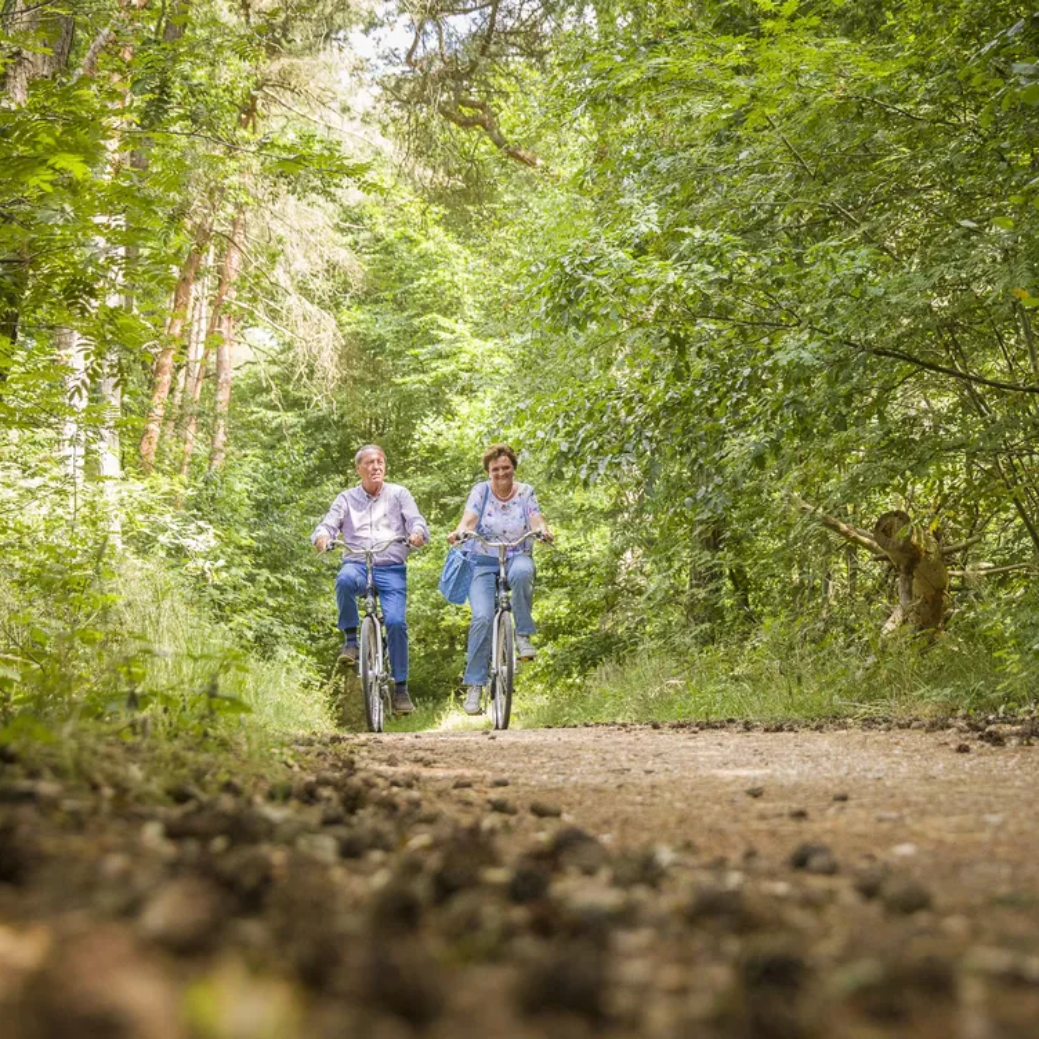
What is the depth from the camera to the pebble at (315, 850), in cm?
236.1
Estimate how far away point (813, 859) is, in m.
2.49
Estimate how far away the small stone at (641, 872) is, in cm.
229.3
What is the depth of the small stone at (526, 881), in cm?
199.8
